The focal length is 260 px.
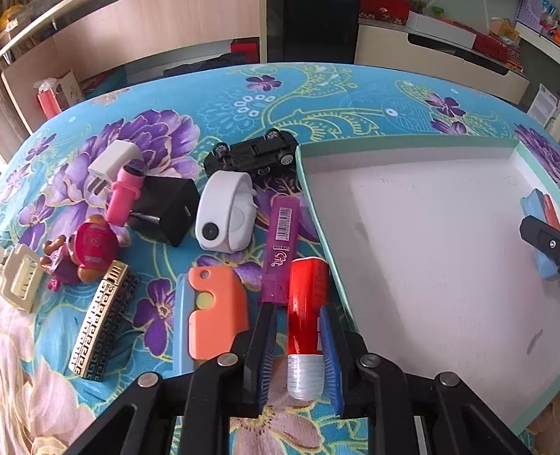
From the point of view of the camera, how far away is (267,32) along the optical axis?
2.425ft

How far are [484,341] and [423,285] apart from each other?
0.202ft

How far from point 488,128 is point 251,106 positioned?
0.324 meters

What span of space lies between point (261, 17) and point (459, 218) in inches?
35.18

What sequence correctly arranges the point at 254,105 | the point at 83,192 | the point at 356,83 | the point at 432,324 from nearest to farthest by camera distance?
the point at 432,324 → the point at 83,192 → the point at 254,105 → the point at 356,83

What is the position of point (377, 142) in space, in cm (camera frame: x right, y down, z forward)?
(7.9, -7.1, 19.7)

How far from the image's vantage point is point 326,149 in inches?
7.65

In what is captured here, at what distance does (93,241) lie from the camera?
141 millimetres

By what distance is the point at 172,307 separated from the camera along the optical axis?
0.147m

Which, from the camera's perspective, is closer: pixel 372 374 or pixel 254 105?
pixel 372 374

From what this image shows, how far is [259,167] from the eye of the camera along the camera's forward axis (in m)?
0.189

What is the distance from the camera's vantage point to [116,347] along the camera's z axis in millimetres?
132

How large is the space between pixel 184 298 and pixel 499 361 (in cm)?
20.6

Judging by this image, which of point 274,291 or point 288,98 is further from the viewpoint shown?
point 288,98

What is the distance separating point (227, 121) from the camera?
9.92 inches

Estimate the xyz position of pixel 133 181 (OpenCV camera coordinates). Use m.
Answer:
(-0.095, -0.030, 0.150)

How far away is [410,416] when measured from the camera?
0.049 m

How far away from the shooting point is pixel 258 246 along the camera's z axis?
175 millimetres

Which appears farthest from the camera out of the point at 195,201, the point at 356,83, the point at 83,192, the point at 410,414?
the point at 356,83

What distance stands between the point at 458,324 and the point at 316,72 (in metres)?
0.334

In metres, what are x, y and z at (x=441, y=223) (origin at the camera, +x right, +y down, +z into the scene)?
(0.125, -0.005, 0.178)

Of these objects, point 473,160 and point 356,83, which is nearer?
point 473,160

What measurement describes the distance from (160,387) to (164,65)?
5.712 ft
